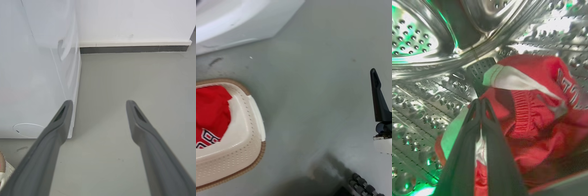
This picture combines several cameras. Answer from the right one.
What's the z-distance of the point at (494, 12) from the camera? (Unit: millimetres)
277

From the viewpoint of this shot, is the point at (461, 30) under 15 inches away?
Yep.

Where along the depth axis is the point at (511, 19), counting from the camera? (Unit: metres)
0.296

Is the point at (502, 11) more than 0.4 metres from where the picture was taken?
Nope.

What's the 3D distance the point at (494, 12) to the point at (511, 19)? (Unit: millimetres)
43

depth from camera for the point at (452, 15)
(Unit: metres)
0.252

